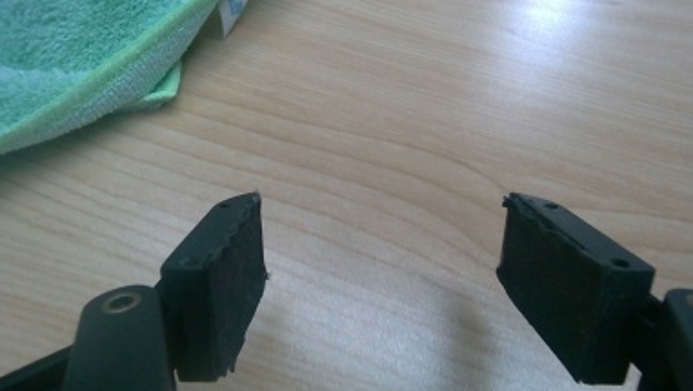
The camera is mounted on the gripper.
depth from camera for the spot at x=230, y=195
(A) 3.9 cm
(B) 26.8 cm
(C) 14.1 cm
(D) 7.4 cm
(C)

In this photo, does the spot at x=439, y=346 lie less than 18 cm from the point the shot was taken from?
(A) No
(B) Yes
(B)

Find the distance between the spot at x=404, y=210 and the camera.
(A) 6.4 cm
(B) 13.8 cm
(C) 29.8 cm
(B)

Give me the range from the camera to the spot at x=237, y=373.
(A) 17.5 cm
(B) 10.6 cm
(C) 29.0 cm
(B)

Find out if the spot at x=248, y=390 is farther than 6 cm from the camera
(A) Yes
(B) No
(A)

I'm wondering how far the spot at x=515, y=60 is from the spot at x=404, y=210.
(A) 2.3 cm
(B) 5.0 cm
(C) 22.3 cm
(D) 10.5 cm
(D)

